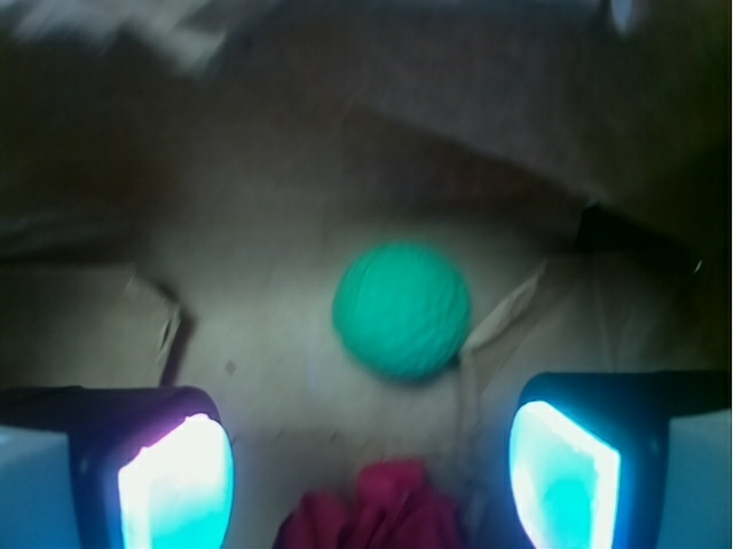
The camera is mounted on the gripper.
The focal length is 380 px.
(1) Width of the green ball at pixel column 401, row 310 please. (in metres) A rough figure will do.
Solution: 0.04 metres
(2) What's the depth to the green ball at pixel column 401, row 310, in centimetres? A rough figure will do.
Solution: 10 centimetres
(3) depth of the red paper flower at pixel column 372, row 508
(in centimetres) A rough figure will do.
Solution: 10 centimetres
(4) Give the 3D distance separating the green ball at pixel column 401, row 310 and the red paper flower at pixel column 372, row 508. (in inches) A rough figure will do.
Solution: 2 inches
